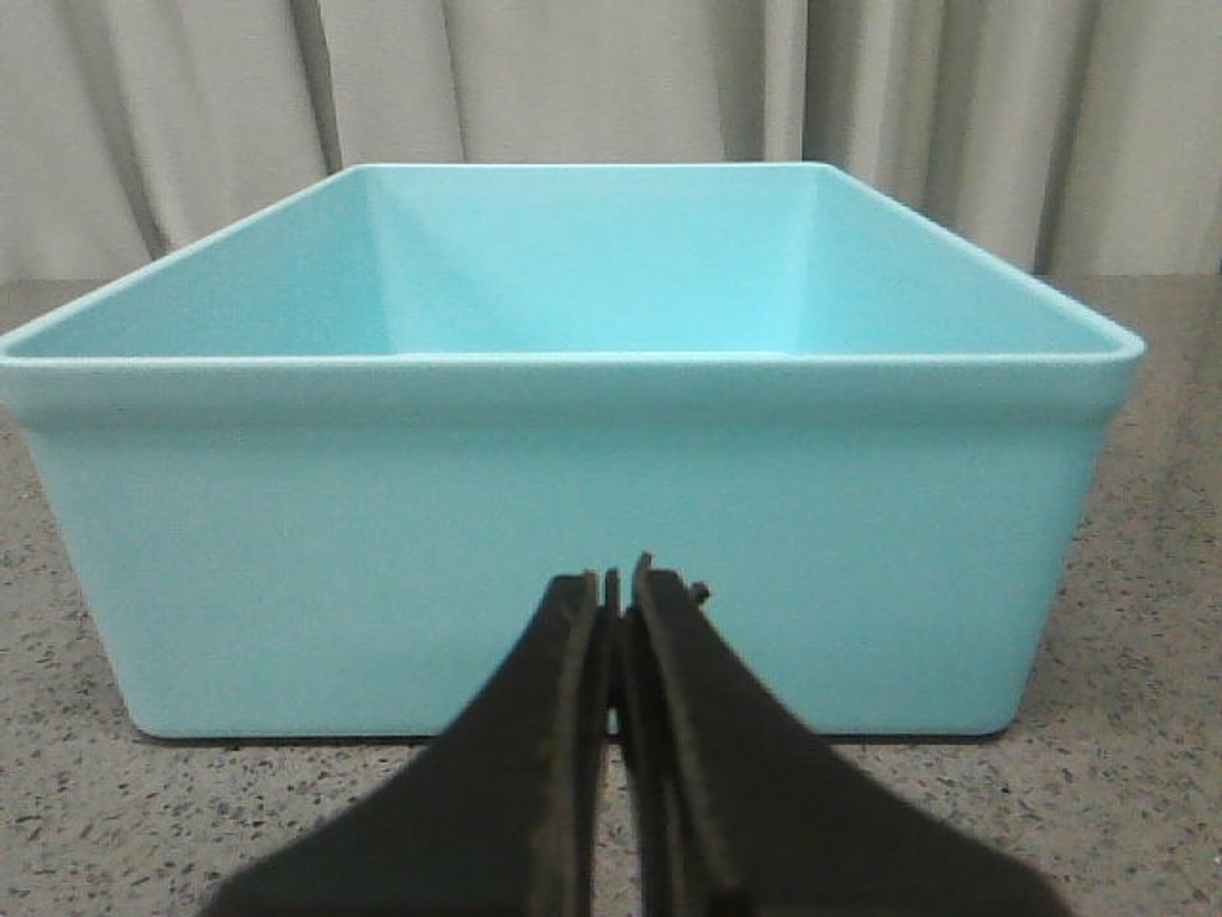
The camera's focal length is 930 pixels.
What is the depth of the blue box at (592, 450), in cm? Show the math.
Physical size ≈ 22.0 cm
Opposite edges: (33, 452), (1099, 449)
Size in pixels = √((1099 - 33)² + (452 - 449)²) = 1066 px
Depth = focal length · physical size / size in pixels = 930 · 22.0 / 1066 = 19.2 cm
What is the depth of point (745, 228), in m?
0.483
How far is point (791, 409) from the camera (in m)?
0.189
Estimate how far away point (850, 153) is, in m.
0.671
